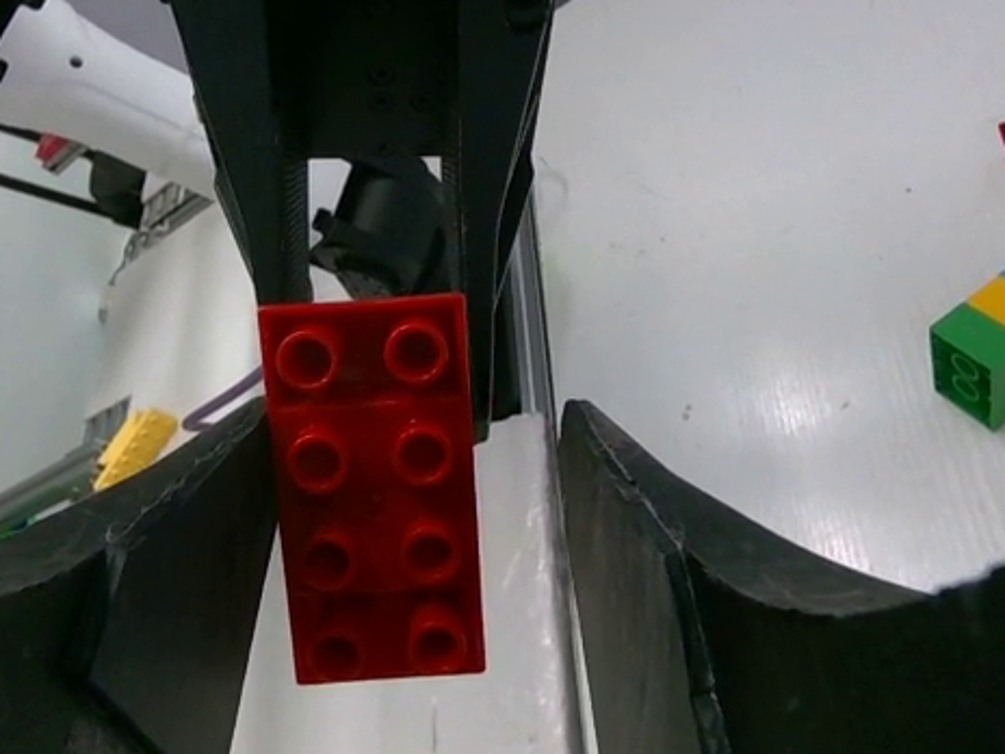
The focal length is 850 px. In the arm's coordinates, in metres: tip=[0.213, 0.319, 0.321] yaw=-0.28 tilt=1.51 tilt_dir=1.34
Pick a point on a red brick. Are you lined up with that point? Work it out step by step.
Red brick: at (382, 486)
Where the gripper would land, going straight down: (422, 413)
Offset right in the picture ≈ 0.003 m
Offset up in the picture ≈ -0.018 m
Picture right, in the arm's axes = (cos(yaw), sin(yaw)) = (cos(-0.28), sin(-0.28)) = (0.961, -0.276)
Picture up, in the arm's axes = (-sin(yaw), cos(yaw)) = (0.276, 0.961)
Move = offset right × picture right + offset up × picture up = 0.003 × (0.961, -0.276) + (-0.018) × (0.276, 0.961) = (-0.002, -0.018) m
Goal = tip + move = (0.213, 0.319) + (-0.002, -0.018) = (0.211, 0.301) m
Distance to move = √((-0.002)² + (-0.018)²) = 0.018 m
Lined up (within 0.02 m)? 0.018 < 0.02, so yes
